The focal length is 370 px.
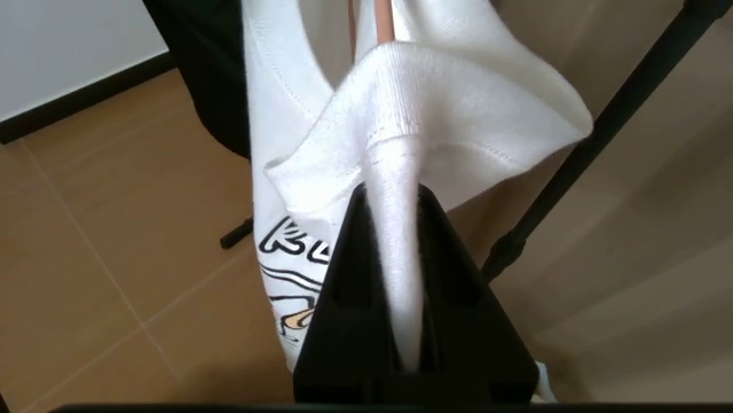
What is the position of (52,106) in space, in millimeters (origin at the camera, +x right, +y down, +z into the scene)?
(-1153, -373, 1343)

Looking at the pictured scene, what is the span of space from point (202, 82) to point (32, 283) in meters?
0.978

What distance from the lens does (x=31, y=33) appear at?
3.866ft

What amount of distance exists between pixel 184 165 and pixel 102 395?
0.768 m

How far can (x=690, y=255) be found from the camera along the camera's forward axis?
568 mm

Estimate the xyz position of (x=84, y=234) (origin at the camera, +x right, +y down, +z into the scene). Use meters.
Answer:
(-0.905, 0.091, 1.179)

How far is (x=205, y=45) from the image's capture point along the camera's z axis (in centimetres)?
49.3

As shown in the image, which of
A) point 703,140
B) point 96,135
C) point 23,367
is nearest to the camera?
point 703,140

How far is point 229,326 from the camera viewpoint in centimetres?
109.8

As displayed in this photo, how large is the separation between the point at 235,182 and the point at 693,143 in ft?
4.154

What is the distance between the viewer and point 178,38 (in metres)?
0.504

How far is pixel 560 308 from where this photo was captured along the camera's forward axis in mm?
867

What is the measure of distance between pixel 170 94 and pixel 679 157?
1.656m

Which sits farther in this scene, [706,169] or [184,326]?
[184,326]

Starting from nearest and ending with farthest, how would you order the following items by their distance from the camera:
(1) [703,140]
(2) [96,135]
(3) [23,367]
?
1. (1) [703,140]
2. (3) [23,367]
3. (2) [96,135]

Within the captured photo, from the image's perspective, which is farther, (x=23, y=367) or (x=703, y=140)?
(x=23, y=367)

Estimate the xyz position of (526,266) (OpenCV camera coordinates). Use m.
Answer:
(0.392, 0.144, 0.877)

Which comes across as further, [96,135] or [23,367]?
[96,135]

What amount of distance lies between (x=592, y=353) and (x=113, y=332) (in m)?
1.273

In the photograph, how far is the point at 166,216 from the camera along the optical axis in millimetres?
1253

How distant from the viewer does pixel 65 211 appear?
47.70 inches

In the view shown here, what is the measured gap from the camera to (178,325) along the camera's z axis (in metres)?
1.077

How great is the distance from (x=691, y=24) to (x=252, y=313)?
114.5cm
